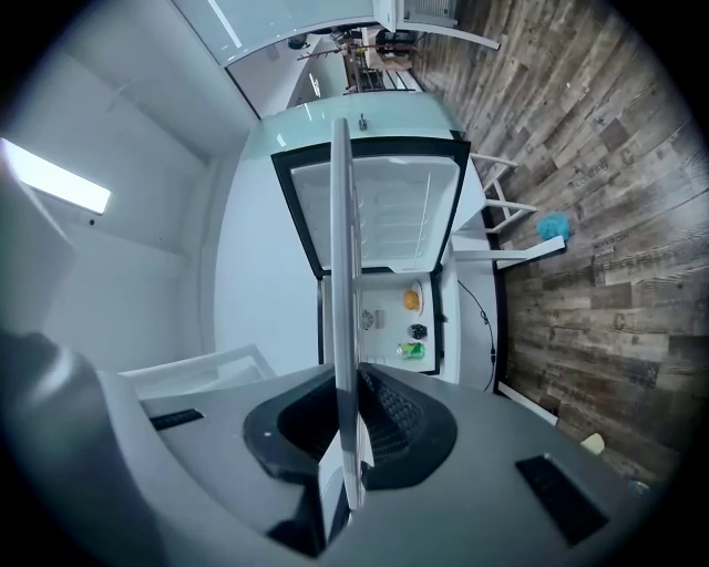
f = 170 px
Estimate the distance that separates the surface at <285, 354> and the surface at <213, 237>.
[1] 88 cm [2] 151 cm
2
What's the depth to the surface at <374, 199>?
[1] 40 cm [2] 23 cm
1
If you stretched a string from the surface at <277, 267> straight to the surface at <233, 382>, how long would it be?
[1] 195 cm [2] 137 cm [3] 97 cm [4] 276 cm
3
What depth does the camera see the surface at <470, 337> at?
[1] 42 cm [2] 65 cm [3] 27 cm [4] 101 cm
4
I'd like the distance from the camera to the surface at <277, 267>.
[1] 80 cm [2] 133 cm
2
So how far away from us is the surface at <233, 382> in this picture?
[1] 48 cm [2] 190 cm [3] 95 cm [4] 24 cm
3
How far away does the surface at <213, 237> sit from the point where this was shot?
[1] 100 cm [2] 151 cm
2
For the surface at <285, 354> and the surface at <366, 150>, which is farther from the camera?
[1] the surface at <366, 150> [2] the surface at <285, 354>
2
